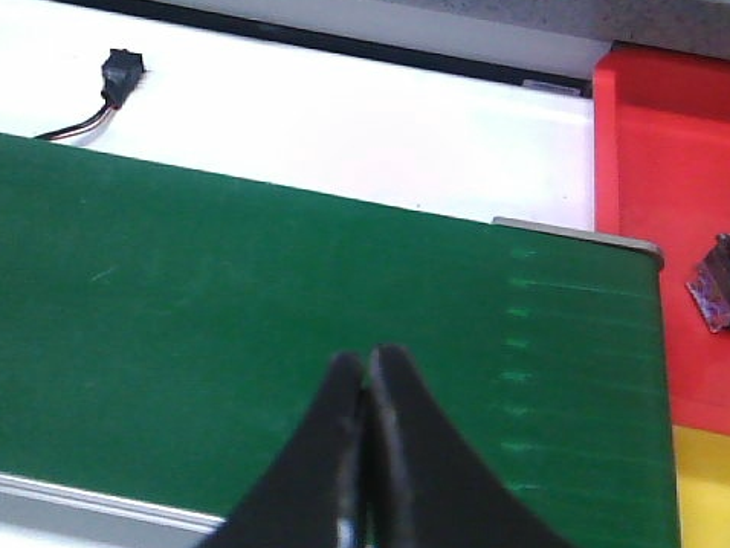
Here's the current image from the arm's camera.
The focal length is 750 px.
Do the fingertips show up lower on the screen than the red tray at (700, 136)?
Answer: yes
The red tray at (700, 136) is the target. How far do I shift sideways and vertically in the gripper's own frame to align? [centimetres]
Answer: right by 21.6 centimetres and down by 5.8 centimetres
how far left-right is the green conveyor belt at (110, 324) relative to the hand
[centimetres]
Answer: left by 10.4 centimetres
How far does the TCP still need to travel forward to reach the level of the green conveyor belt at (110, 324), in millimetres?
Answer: approx. 170 millimetres
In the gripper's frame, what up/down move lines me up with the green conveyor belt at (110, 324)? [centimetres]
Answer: down by 8.1 centimetres
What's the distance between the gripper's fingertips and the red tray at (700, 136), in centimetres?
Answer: approx. 43.0 centimetres
